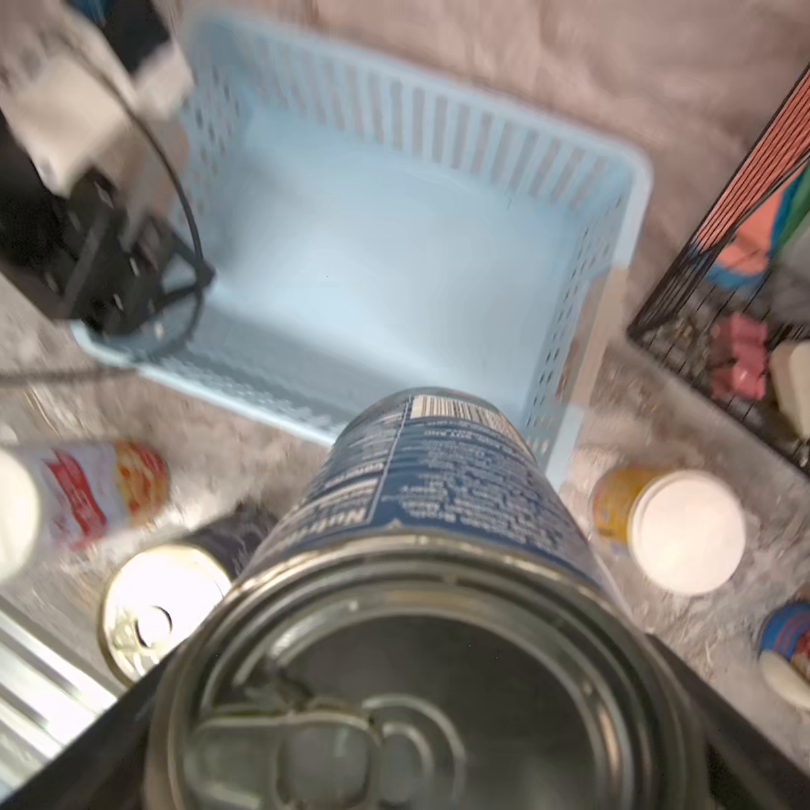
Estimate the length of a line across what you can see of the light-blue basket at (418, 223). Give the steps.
Actual size ≈ 22.2 cm
Edges: (320, 441), (433, 74)
Size in the image = √((433 − 320)² + (441 − 74)²) = 384 px
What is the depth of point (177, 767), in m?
0.063
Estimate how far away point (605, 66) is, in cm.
36.1
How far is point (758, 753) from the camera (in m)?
0.062
